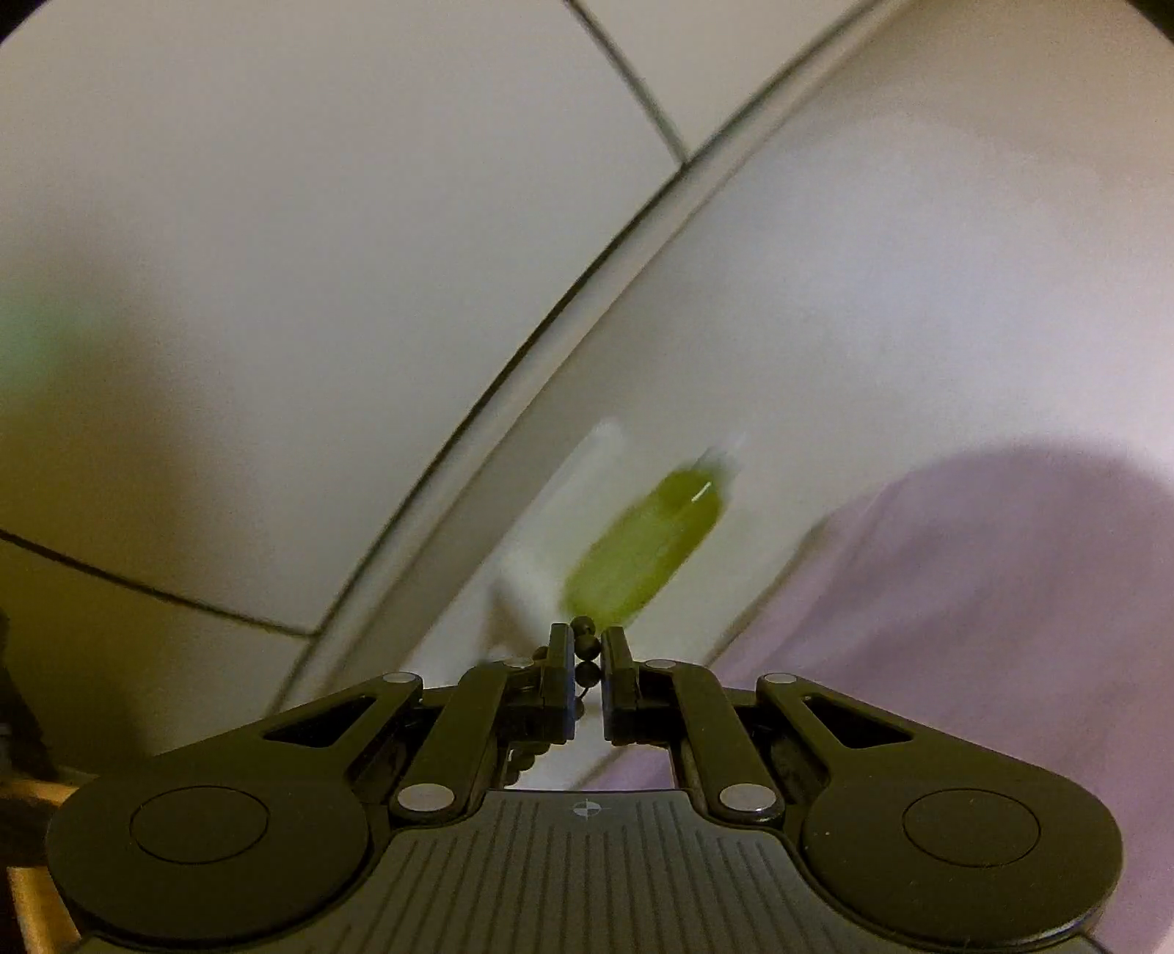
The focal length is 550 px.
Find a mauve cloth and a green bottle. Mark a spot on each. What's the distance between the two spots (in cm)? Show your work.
Mauve cloth: pixel (992, 597), depth: about 27.1 cm
Green bottle: pixel (625, 568), depth: about 38.3 cm
Difference across the image: about 23.0 cm
Depth difference = 38.3 - 27.1 = 11.2 cm
Straight-line distance = sqrt(difference across the image^2 + depth difference^2) = sqrt(23.0^2 + 11.2^2) = 25.6 cm
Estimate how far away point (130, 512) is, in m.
0.35
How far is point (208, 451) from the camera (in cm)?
37.0
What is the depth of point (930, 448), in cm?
33.9
